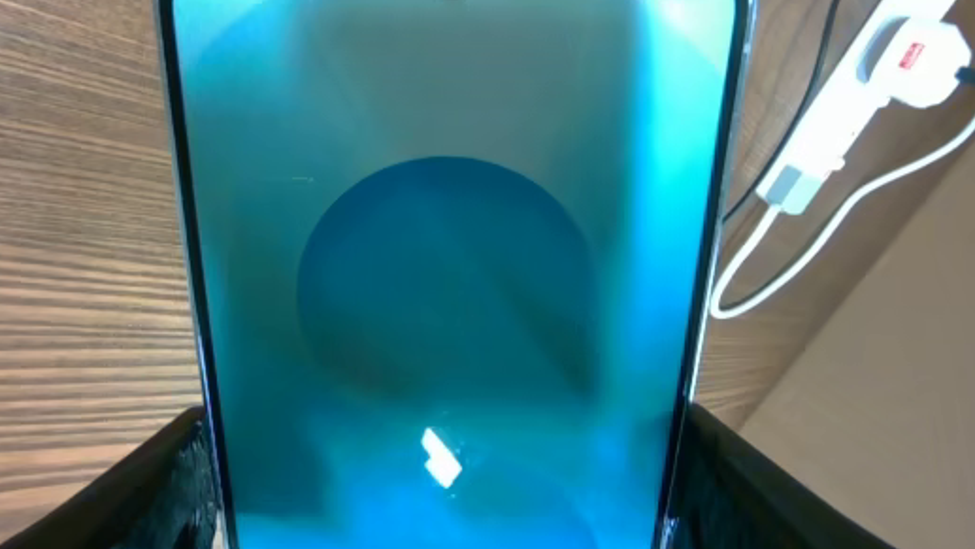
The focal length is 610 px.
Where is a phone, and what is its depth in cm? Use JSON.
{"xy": [453, 89], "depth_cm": 7.4}
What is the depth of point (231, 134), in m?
0.075
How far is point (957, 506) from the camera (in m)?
0.671
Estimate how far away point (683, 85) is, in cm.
7.4
